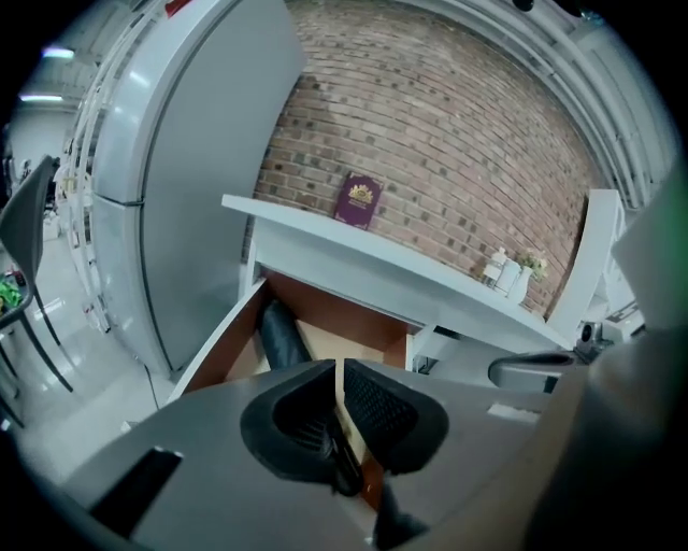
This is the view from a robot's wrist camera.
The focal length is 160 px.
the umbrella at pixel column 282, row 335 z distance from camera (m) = 0.254
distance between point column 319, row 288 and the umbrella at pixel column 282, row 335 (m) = 0.100
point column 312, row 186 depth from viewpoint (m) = 0.685
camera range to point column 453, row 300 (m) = 0.218
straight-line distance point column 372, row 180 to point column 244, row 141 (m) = 0.526
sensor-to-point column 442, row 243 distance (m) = 0.711
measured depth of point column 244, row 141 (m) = 0.440
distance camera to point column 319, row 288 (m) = 0.264
